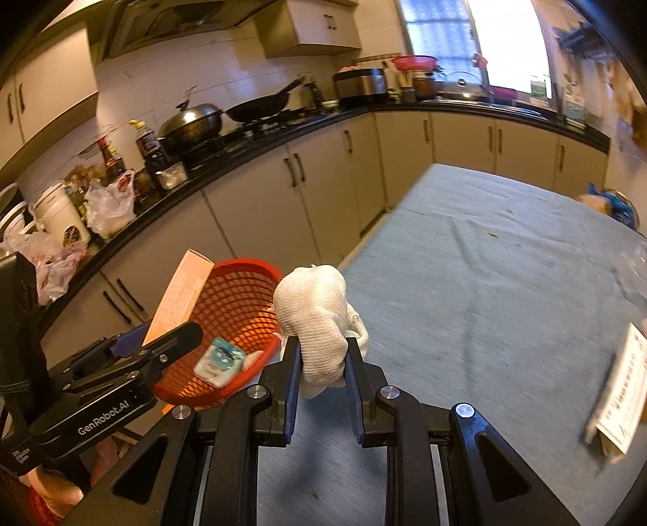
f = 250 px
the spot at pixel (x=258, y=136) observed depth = 864 millimeters
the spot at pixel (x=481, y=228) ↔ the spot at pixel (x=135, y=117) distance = 1315 millimeters
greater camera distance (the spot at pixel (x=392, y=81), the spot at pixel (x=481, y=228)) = the spot at pixel (x=392, y=81)
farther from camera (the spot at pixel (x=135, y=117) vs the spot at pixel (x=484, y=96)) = the spot at pixel (x=484, y=96)
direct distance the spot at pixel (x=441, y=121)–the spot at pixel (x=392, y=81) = 482 millimeters
